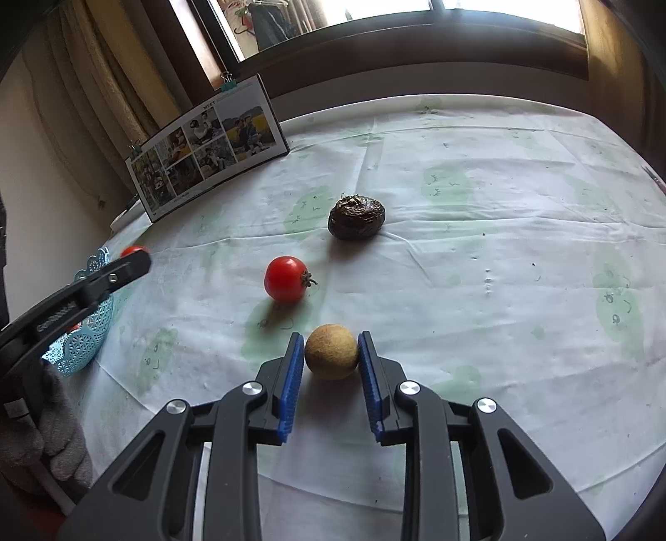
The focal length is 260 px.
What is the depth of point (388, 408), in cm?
7.0
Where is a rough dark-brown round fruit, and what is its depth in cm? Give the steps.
Position in the image: (357, 217)
Edge pixels: (329, 217), (385, 217)
Apparent span = 385 - 329 = 56 px
Real span ≈ 4.0 cm
Distance from the camera = focal length * real span / apparent span = 260 * 4.0 / 56 = 18.6 cm
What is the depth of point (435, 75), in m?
0.464
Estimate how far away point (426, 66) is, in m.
0.455
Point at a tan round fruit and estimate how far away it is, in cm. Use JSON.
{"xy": [331, 357], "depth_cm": 10.6}
